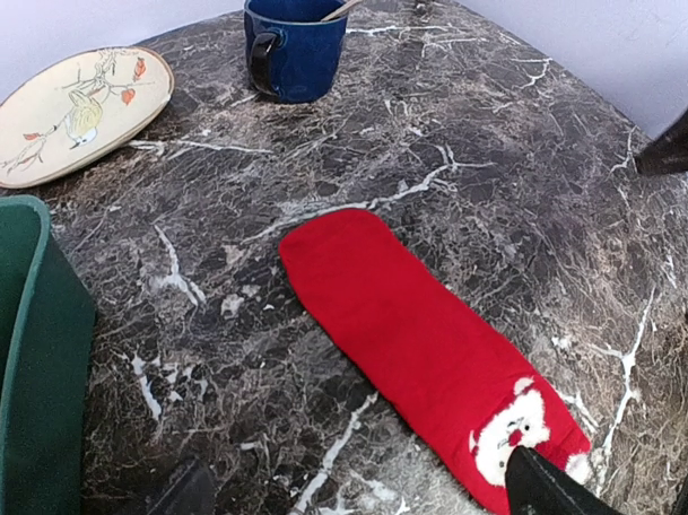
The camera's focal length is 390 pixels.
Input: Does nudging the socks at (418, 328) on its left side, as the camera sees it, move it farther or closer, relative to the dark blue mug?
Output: farther
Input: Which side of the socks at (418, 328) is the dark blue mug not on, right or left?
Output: right
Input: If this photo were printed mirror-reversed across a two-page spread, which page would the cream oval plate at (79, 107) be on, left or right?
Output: right
